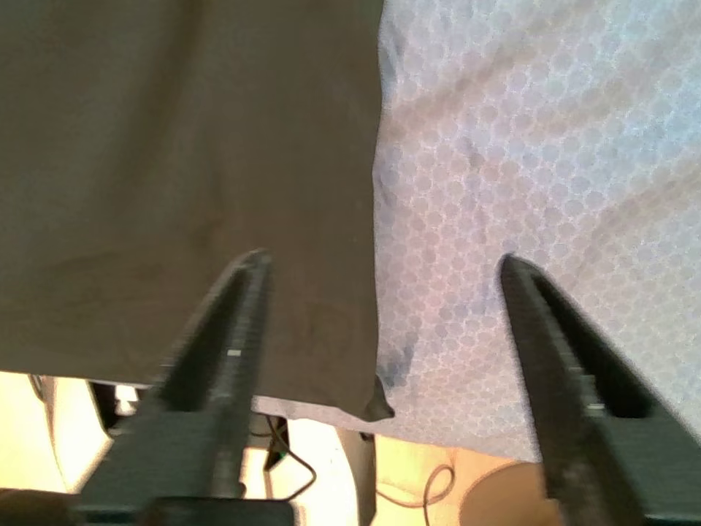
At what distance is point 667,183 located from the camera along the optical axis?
18.3 centimetres

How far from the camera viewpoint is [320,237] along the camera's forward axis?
213mm

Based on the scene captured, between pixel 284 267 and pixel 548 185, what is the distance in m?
0.121

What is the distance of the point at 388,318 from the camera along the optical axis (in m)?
0.228

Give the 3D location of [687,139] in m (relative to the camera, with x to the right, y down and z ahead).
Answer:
(0.127, -0.047, 0.176)

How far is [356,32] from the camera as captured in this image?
17.8cm

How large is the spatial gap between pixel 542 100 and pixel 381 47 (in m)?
0.065

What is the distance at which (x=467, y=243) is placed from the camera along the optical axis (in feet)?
0.674

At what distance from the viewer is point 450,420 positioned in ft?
0.823

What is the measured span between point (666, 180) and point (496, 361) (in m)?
0.107

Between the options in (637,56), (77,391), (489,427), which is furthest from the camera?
(77,391)

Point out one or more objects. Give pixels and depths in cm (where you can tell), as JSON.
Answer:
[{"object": "garment", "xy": [119, 168]}, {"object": "bare sheet", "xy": [572, 146], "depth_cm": 18.3}]

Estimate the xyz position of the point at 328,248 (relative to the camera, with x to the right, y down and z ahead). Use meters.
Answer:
(-0.011, -0.006, 0.214)

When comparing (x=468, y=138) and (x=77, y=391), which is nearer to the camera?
(x=468, y=138)

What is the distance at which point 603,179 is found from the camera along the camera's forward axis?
0.610 ft

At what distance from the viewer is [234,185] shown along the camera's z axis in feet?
0.675

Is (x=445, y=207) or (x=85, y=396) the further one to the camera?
(x=85, y=396)

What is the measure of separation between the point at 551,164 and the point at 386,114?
0.226ft
